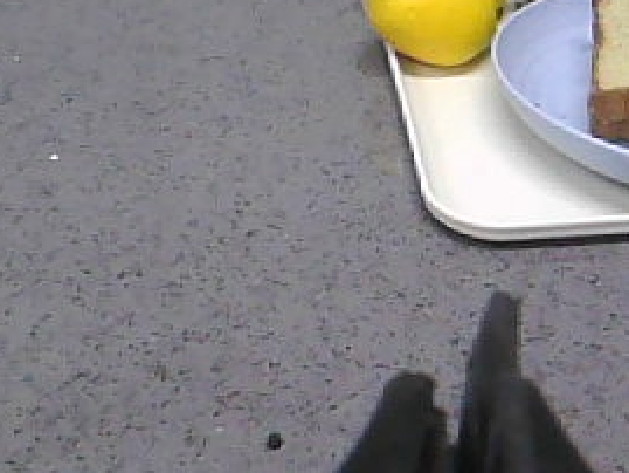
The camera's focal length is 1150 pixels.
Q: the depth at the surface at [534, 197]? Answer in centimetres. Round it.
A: 52 cm.
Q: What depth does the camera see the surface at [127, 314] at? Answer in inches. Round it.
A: 18 in.
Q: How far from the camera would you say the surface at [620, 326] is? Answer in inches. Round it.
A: 18 in.
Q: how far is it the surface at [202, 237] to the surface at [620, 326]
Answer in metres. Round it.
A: 0.18 m.
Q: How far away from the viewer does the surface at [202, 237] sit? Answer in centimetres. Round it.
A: 50 cm.
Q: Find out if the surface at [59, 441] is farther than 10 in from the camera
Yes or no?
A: Yes.
